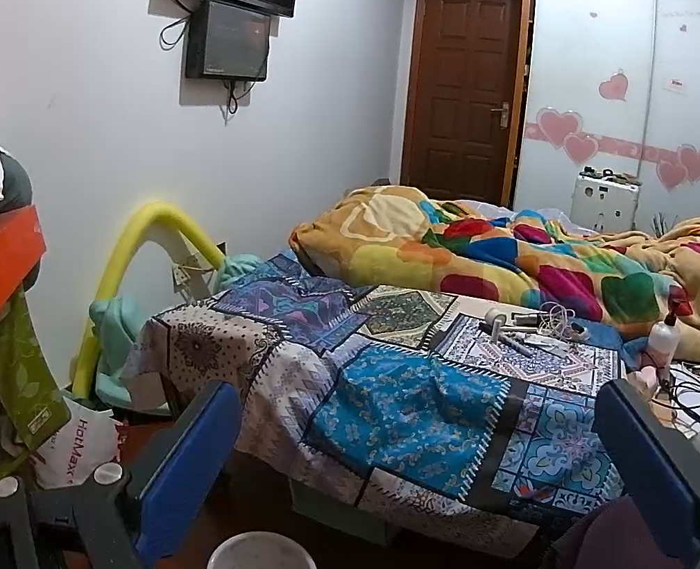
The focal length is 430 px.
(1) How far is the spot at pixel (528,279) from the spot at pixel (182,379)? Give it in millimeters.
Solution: About 785mm
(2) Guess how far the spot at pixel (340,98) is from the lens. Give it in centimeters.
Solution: About 238.9cm
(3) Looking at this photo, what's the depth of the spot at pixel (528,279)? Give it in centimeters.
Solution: About 94.1cm
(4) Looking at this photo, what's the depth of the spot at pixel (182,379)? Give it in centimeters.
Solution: About 73.9cm
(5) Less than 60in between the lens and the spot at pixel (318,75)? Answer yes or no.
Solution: No
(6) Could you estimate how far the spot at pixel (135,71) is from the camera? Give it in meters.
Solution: About 1.109m
